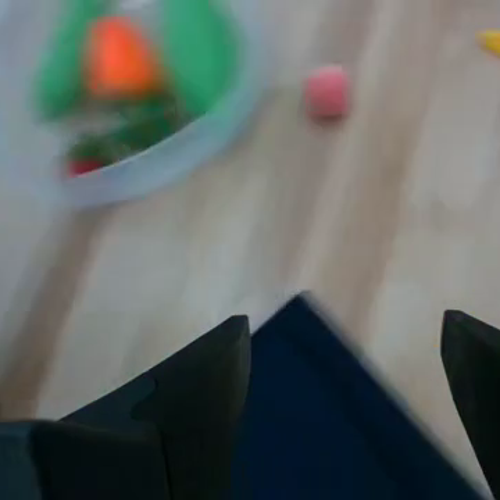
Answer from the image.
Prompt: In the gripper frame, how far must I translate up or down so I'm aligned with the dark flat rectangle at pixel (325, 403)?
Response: 97 millimetres down

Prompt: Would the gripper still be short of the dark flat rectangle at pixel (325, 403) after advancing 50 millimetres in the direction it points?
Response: yes

